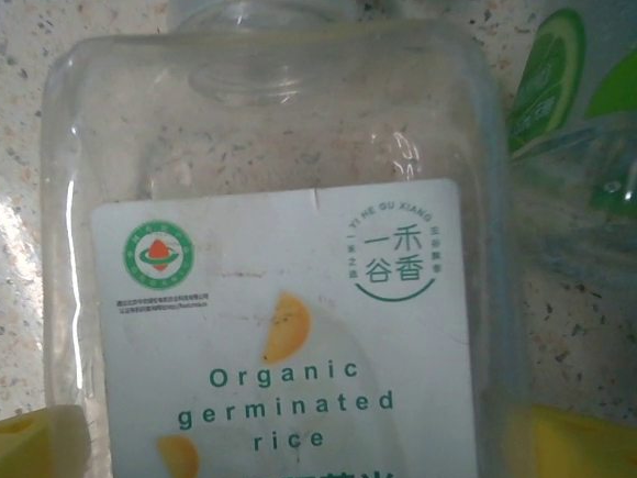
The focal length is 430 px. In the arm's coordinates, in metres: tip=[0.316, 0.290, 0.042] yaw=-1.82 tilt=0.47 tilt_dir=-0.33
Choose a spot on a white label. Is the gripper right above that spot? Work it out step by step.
White label: at (275, 329)
Going straight down, the gripper lands at: (293, 426)
Offset right in the image ≈ -0.004 m
Offset up in the image ≈ 0.024 m
Image right, in the arm's axes = (cos(yaw), sin(yaw)) = (cos(-1.82), sin(-1.82)) = (-0.247, -0.969)
Image up, in the arm's axes = (-sin(yaw), cos(yaw)) = (0.969, -0.247)
Move = offset right × image right + offset up × image up = -0.004 × (-0.247, -0.969) + 0.024 × (0.969, -0.247) = (0.024, -0.002) m
Target = tip + move = (0.316, 0.290) + (0.024, -0.002) = (0.340, 0.288) m
Length of the move = √(0.024² + (-0.002)²) = 0.024 m
Lined up (within 0.02 m)? 0.024 ≥ 0.02, so no
